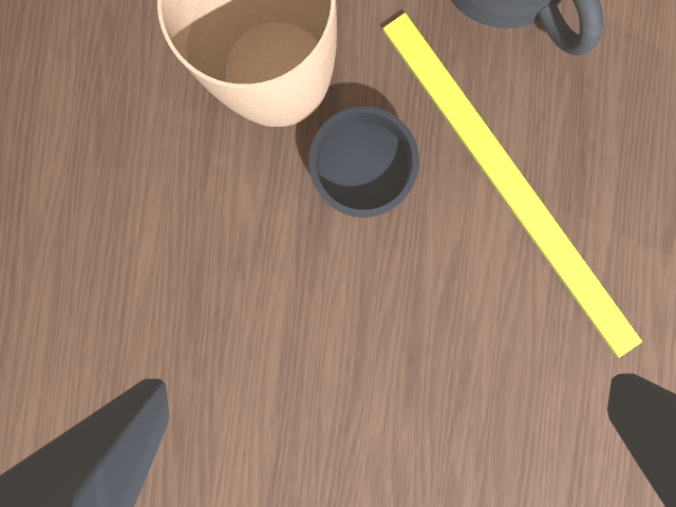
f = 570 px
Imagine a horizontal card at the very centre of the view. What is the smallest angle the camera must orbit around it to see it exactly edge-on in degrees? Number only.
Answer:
87
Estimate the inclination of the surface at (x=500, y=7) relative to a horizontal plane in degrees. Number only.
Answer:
89
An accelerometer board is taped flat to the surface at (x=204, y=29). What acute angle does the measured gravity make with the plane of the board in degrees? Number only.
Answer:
5
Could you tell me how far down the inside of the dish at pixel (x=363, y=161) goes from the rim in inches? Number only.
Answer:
0.6
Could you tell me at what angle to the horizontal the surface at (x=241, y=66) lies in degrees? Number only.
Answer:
0
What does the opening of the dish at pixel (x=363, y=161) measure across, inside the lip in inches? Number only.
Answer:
2.0
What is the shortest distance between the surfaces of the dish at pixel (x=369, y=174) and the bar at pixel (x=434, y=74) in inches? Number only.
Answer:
1.0
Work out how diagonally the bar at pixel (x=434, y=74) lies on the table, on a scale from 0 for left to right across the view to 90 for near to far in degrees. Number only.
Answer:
55
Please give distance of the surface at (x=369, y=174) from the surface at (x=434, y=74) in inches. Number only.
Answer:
2.6
